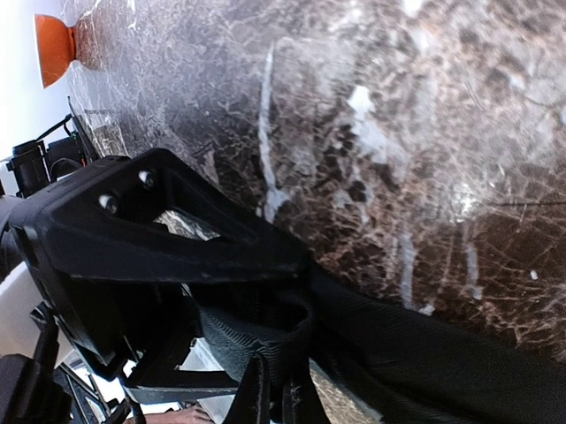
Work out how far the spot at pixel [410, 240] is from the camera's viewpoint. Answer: 6.6 cm.
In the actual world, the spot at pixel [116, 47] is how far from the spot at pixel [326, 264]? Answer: 20.7 cm.
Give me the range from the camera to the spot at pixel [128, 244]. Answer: 7.7 cm.
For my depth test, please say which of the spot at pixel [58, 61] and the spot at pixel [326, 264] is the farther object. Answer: The spot at pixel [58, 61].
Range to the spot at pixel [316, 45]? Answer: 6.5 cm.
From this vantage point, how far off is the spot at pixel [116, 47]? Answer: 17.6 cm.
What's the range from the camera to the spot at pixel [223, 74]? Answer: 9.6 cm.
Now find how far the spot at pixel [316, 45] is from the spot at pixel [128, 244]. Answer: 7.1 cm.
